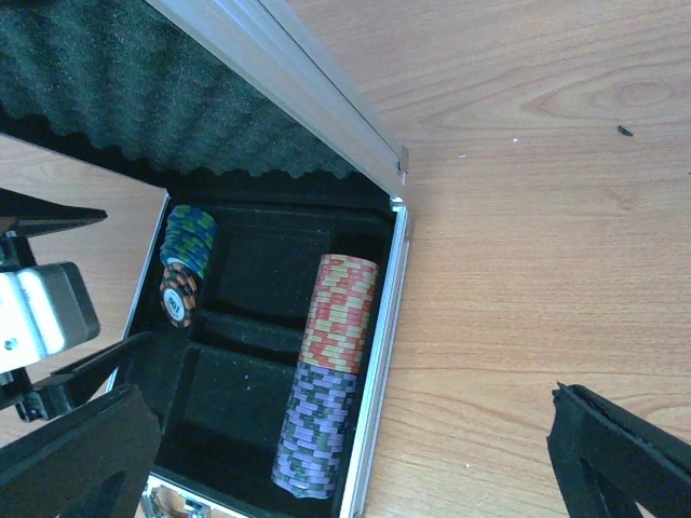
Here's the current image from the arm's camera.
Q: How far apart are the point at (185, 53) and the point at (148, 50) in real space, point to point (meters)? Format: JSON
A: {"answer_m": 0.012}
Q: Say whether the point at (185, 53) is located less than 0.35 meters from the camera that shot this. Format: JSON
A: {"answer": true}
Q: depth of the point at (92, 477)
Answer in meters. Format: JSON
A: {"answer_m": 0.070}
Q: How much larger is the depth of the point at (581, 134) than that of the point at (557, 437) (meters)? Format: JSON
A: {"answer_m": 0.177}
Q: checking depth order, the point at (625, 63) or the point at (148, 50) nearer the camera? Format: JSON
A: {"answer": "point at (148, 50)"}
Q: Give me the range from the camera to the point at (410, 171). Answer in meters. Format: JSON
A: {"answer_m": 0.309}
